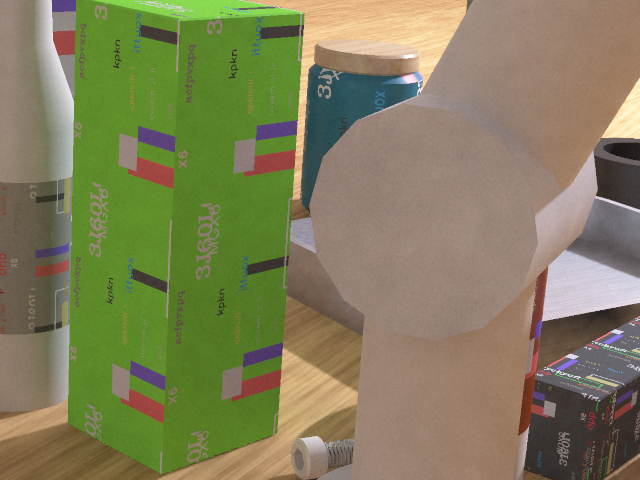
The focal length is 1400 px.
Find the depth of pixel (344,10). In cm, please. Roughly 231.4 cm.
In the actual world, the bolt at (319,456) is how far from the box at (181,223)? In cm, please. roughly 12.2 cm
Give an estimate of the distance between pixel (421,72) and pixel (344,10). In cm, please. Looks like 59.1 cm.
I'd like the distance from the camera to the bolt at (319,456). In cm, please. Roughly 62.3 cm from the viewpoint.
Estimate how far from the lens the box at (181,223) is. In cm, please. The depth is 59.6 cm.
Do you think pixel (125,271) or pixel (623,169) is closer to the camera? Pixel (125,271), by the look of it.
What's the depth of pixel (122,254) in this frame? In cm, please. 61.9 cm, roughly.
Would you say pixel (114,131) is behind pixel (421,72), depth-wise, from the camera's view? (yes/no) no
